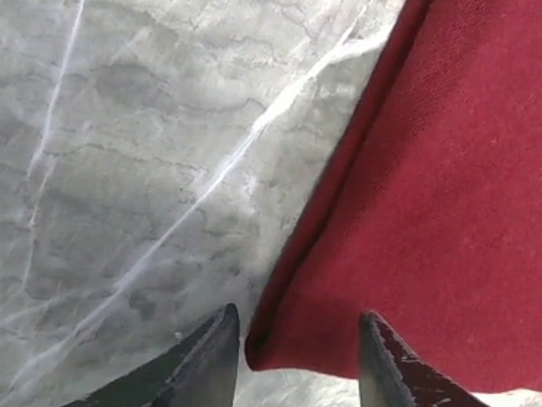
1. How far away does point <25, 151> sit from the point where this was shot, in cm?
11.3 centimetres.
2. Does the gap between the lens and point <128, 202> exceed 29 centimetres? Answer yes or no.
No.
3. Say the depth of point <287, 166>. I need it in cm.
14.4 centimetres.
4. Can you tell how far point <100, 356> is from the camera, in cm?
13.6 centimetres.
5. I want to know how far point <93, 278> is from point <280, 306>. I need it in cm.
5.2 centimetres.
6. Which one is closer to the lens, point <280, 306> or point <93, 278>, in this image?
Point <93, 278>.
